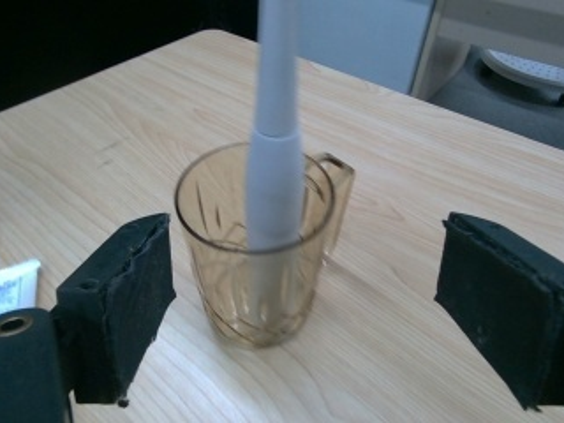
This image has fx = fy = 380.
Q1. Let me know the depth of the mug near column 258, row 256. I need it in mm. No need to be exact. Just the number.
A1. 160

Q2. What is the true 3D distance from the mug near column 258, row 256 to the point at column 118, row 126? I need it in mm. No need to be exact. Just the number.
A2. 307

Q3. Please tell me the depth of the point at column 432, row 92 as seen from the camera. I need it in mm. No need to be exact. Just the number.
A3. 1523

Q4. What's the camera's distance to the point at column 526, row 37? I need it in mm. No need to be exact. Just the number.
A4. 1104

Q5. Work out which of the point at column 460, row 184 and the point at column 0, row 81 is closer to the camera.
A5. point at column 460, row 184

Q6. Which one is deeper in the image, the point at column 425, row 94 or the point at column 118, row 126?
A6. point at column 425, row 94

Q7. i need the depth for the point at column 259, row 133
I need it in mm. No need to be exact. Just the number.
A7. 154

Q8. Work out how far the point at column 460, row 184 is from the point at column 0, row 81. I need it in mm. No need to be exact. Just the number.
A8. 1280

